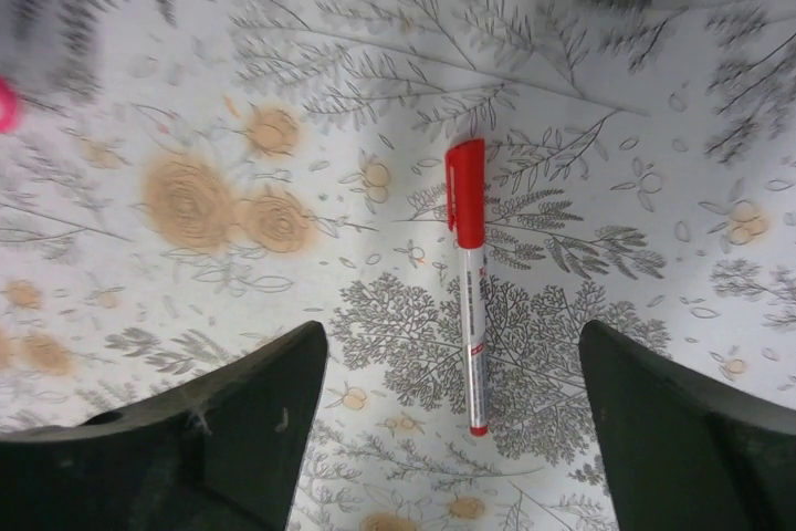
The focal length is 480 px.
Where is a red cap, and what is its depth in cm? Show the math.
Position in the image: (468, 154)
Endpoints: (465, 142), (465, 248)
Apparent size = 248 - 142 = 106 px
Actual size ≈ 4.2 cm
Distance from the camera = focal length * actual size / apparent size = 480 * 4.2 / 106 = 19.0 cm
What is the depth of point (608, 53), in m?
0.163
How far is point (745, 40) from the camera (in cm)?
15.6
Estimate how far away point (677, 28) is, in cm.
15.7
